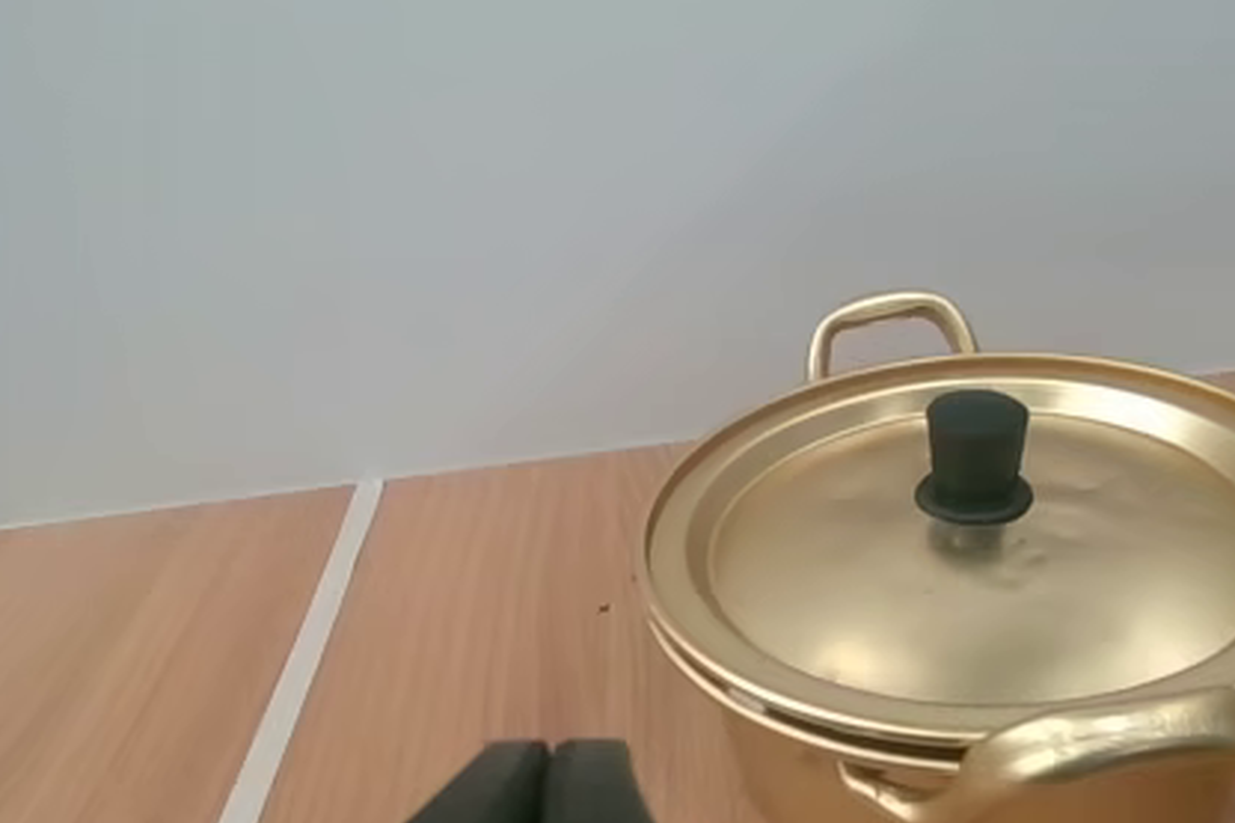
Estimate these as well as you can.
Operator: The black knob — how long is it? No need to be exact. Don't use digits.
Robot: Thirty-three millimetres
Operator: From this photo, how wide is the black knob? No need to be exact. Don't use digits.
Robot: Twenty-one millimetres
